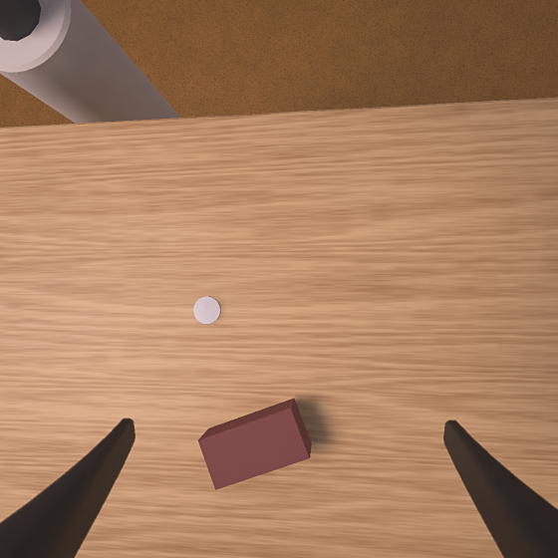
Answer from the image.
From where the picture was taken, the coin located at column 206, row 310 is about 31.8 centimetres away.
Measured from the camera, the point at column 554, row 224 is 29.3 centimetres away.
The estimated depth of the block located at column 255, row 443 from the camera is 28.6 centimetres.
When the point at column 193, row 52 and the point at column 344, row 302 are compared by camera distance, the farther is the point at column 193, row 52.
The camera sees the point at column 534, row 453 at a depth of 29.0 centimetres.
